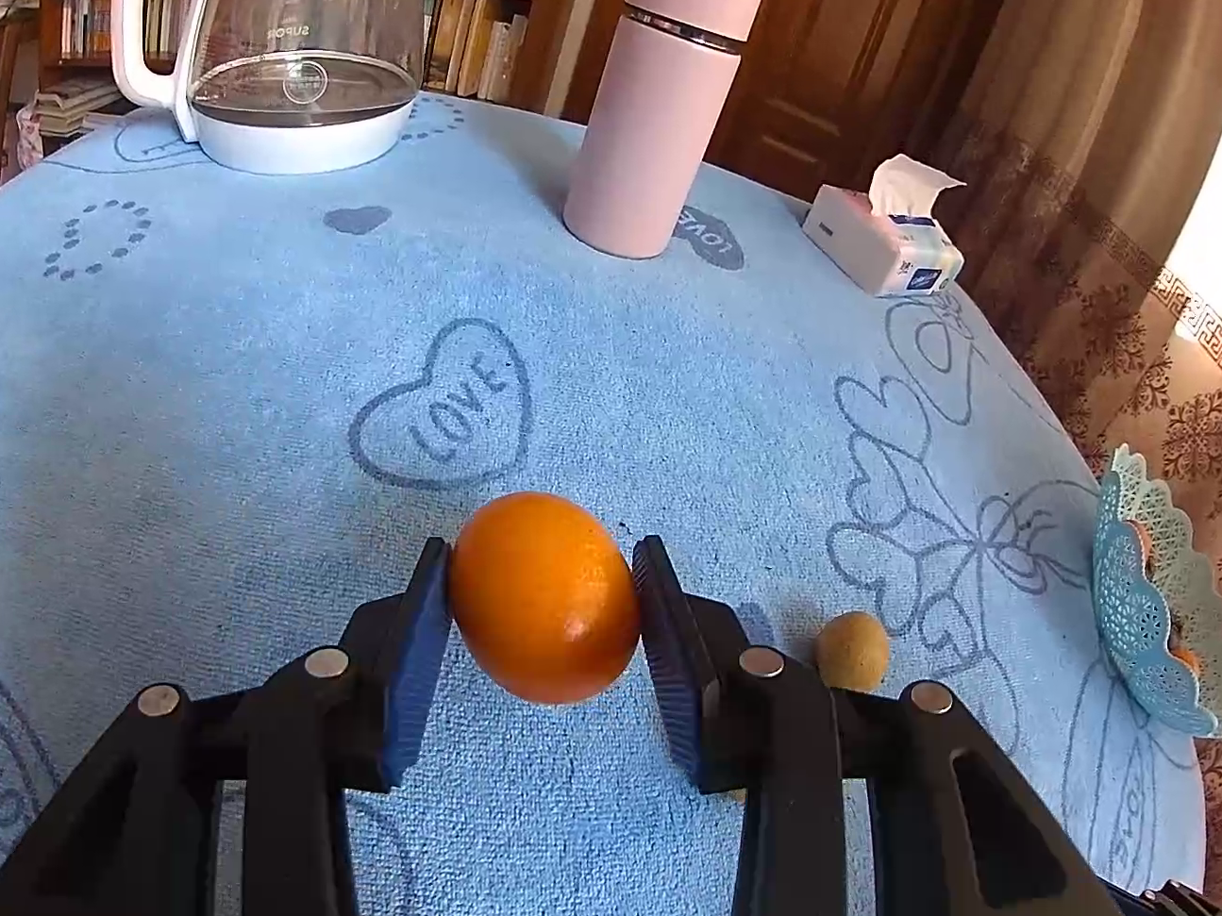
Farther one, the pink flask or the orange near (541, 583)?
the pink flask
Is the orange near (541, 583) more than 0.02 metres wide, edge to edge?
yep
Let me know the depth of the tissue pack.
0.350 metres
